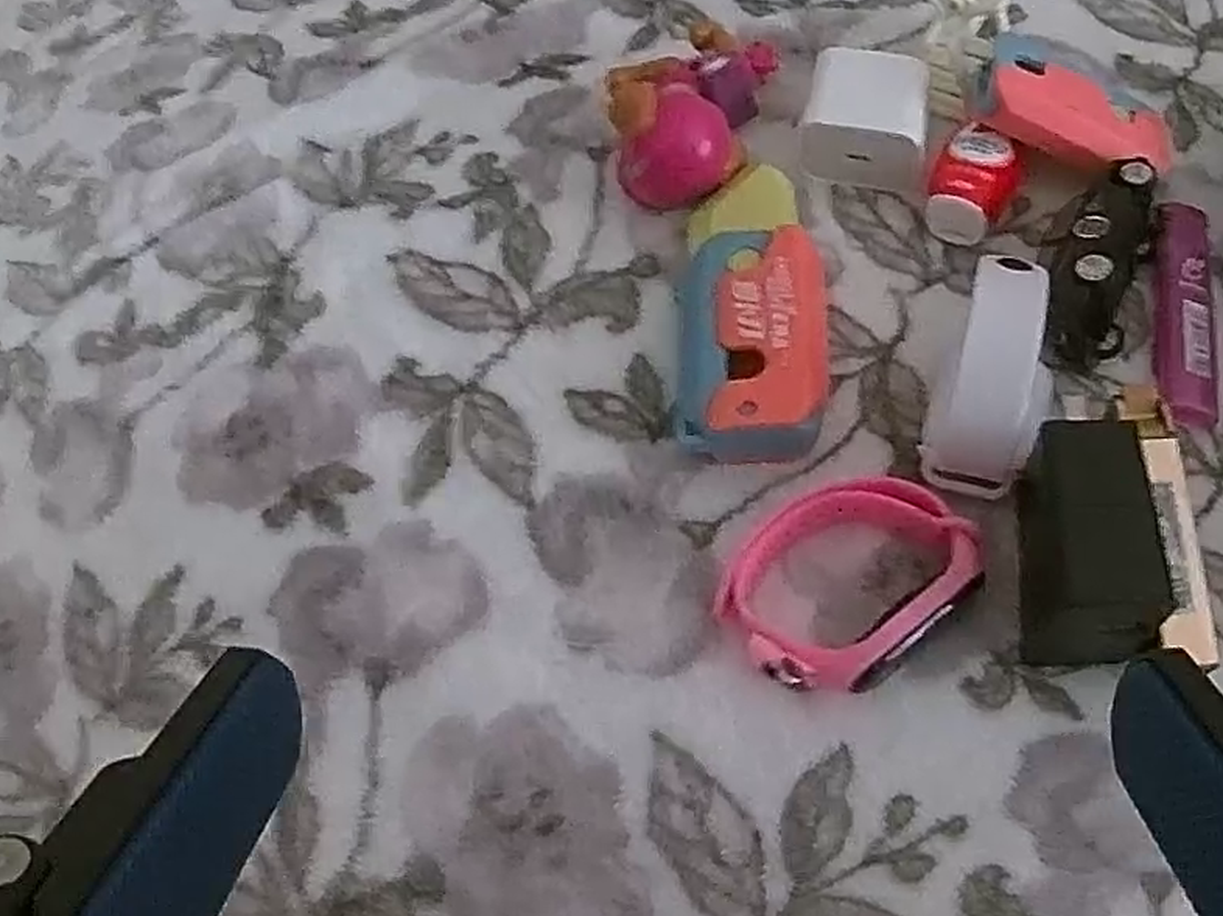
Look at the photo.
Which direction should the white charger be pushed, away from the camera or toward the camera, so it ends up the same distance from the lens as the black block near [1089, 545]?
Toward the camera
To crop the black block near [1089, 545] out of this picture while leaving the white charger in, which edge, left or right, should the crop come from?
Right
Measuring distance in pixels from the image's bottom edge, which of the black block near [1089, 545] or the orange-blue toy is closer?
The black block
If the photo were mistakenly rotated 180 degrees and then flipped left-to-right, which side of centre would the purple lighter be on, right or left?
Right
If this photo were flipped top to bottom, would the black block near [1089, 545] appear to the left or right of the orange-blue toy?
Right
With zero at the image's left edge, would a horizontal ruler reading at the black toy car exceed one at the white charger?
Yes
